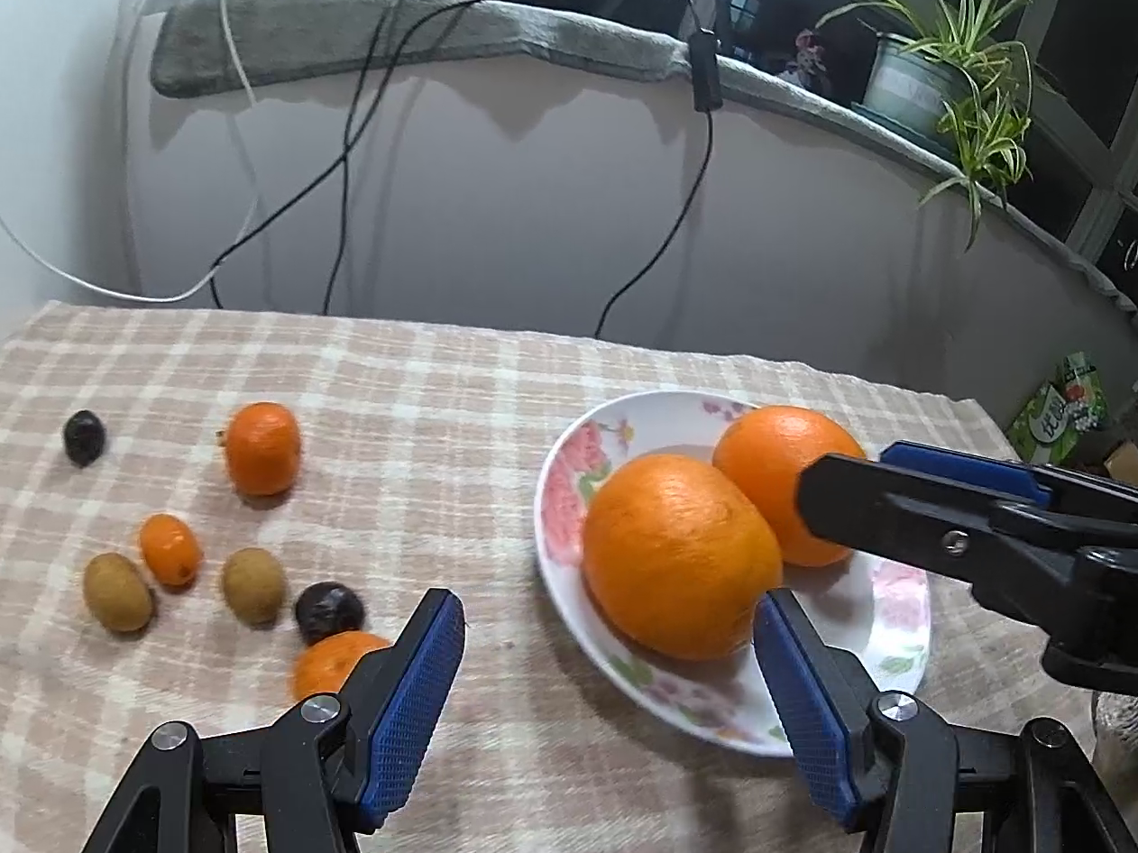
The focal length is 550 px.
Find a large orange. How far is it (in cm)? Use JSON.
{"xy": [677, 556], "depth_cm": 15.4}
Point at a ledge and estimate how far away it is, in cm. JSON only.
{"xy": [287, 35], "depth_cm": 26.8}
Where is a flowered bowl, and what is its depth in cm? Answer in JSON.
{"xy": [868, 605], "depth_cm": 22.2}
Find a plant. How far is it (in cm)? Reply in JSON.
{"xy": [988, 125], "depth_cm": 33.0}
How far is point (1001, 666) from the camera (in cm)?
23.0
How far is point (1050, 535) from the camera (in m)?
0.072
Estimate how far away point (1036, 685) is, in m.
0.223
